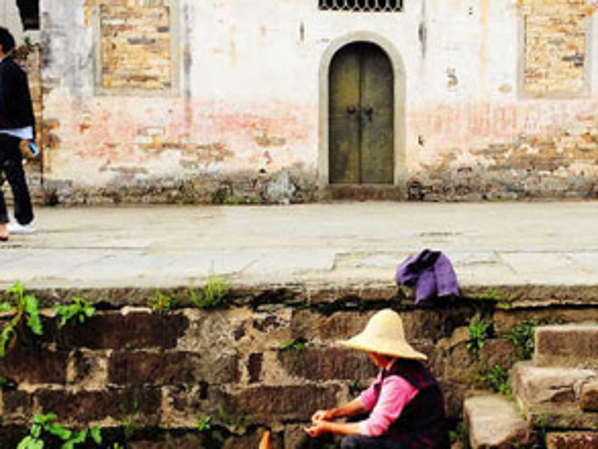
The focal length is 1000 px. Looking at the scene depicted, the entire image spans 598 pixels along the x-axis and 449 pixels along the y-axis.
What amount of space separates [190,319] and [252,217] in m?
6.04

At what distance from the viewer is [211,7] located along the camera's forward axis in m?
13.9

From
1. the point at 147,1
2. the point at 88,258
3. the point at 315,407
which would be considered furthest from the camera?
the point at 147,1

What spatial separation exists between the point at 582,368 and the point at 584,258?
4.46ft

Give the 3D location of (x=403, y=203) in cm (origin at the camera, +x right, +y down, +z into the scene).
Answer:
(143, -29, 1363)

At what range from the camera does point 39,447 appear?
189 inches

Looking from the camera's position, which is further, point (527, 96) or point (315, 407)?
point (527, 96)

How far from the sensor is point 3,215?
718 cm

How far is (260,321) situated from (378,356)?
0.70 m

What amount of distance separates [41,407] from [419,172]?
983 centimetres

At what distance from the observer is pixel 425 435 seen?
433 cm

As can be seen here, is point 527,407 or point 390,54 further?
point 390,54

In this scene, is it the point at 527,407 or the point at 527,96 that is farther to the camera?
the point at 527,96

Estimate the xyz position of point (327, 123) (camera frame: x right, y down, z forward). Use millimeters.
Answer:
(413, -1437, 14248)

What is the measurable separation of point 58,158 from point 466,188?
5618mm

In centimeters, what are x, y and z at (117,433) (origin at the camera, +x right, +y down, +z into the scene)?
(-86, 100, 485)

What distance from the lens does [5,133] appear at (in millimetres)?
7951

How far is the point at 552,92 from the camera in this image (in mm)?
14007

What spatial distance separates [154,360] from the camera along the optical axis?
15.8ft

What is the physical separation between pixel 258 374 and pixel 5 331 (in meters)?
1.18

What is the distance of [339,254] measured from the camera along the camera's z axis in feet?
19.6

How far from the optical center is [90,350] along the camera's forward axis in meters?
4.84

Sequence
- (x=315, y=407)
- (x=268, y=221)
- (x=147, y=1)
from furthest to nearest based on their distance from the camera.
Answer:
(x=147, y=1) → (x=268, y=221) → (x=315, y=407)
